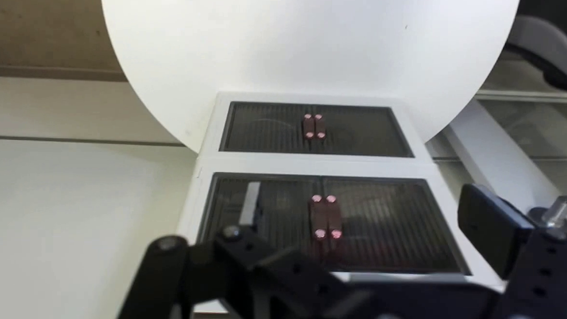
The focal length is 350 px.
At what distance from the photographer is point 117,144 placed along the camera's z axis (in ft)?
3.835

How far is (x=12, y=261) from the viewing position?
2.671 ft

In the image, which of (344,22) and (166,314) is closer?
(166,314)

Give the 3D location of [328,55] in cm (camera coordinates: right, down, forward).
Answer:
(10.9, -25.0, 84.6)

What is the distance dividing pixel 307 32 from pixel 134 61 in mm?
419

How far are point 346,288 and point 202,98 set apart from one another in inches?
34.78

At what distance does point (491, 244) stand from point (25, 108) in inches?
62.99

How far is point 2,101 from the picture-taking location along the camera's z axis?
1.374 meters

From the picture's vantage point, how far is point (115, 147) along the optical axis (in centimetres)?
115.5

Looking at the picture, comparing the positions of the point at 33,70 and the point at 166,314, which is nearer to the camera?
the point at 166,314

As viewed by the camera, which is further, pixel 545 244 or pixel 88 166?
pixel 88 166

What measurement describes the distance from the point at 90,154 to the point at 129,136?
136mm

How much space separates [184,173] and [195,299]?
981 millimetres

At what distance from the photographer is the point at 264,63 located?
0.861m

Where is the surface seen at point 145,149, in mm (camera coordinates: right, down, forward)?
(-439, -31, 1149)

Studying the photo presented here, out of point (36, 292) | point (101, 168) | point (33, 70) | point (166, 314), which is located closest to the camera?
point (166, 314)

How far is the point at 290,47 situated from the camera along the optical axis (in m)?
0.834

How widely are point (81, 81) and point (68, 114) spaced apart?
0.903ft

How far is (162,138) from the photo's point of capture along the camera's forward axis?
1205 mm

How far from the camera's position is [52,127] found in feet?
4.063

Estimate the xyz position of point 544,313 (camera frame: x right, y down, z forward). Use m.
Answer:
(0.056, 0.033, 0.074)

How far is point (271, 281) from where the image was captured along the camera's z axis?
9.1 centimetres

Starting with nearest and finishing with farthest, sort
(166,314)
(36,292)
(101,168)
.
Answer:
(166,314) < (36,292) < (101,168)
